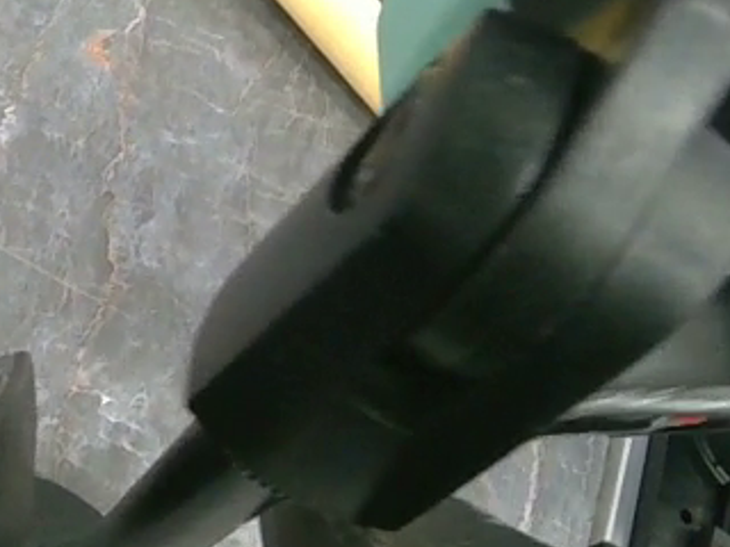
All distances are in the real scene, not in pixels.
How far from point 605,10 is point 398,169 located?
0.017 metres

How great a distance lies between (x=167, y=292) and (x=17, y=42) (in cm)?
12.1

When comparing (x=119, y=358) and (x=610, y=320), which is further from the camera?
(x=119, y=358)

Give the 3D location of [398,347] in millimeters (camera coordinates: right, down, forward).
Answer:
(2, 5, 74)

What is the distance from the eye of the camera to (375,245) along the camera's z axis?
7.2 centimetres

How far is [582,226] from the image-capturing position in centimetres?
7.0

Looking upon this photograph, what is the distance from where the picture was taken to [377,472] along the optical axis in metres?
0.084

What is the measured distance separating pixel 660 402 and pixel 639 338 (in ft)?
0.329

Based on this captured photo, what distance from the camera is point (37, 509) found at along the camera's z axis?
0.982 ft

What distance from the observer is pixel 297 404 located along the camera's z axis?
82mm

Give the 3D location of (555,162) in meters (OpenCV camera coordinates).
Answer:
(0.012, -0.007, 0.069)

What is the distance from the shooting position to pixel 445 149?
69mm

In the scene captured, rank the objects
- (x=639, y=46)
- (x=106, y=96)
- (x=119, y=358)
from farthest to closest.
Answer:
(x=106, y=96), (x=119, y=358), (x=639, y=46)

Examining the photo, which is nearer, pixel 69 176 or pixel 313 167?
pixel 69 176

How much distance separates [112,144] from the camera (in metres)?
0.380

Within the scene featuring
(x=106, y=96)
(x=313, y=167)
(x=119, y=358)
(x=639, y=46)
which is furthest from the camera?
(x=313, y=167)

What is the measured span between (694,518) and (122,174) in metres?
0.268

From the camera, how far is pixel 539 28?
7.2 centimetres

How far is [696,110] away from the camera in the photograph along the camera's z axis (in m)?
0.071

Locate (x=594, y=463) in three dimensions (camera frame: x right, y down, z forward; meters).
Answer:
(0.090, 0.077, 0.430)

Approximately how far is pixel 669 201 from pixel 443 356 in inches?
0.72

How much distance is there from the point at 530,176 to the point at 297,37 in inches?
15.77

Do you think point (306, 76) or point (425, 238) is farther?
point (306, 76)
